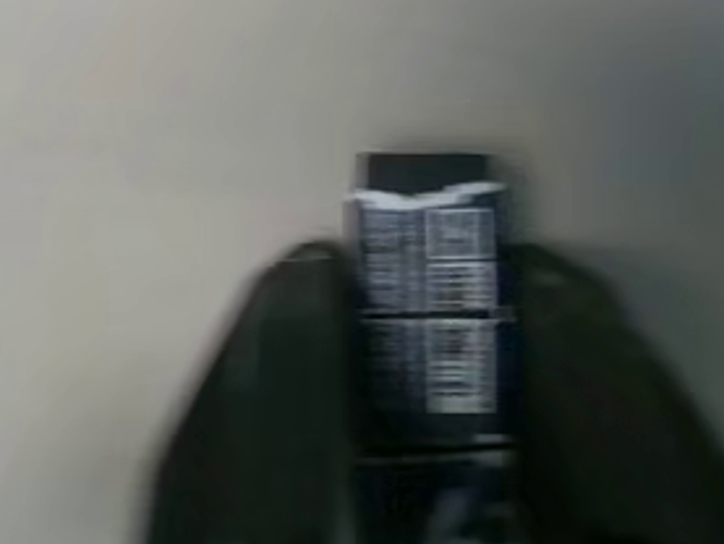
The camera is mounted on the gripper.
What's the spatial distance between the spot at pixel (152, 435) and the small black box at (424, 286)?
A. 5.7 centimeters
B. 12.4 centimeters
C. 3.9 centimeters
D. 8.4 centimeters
C.
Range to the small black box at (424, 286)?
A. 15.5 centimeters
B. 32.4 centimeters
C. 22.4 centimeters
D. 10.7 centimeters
D.
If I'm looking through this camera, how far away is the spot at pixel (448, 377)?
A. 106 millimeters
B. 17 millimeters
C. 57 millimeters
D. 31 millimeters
A.
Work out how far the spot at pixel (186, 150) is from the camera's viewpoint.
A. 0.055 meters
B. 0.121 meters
B.
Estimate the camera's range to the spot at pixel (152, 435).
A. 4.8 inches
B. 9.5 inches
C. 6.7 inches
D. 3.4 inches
A.
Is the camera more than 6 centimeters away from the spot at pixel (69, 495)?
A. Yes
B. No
A.
